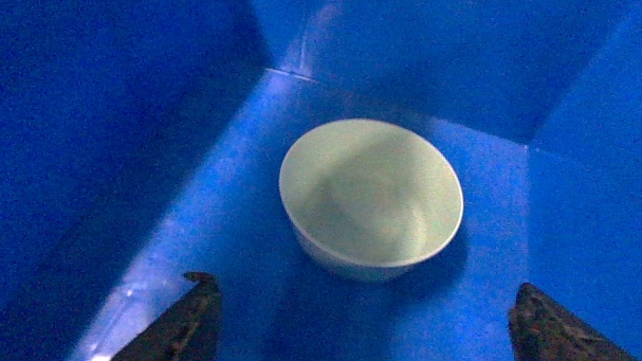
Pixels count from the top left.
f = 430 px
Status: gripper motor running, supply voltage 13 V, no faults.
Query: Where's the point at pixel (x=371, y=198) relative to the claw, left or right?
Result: Right.
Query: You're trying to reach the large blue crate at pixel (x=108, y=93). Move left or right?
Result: Left.
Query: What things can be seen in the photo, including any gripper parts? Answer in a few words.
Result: a round cup-like container, a bin, dark gripper fingers
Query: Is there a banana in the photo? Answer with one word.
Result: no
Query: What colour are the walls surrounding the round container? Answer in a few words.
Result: blue
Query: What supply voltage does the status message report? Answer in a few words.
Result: 13 V
